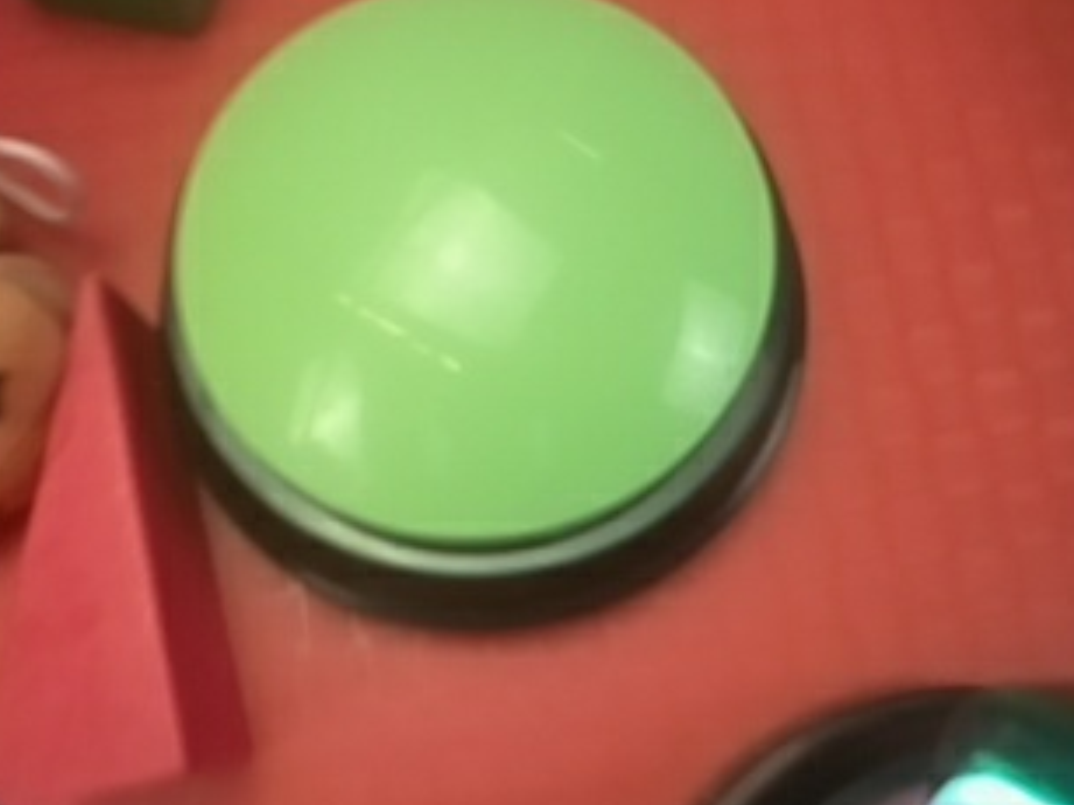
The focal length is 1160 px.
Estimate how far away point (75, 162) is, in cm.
17.3
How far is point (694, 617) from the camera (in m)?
0.156
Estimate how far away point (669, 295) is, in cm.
13.0
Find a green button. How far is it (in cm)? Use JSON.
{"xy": [481, 243], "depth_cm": 13.1}
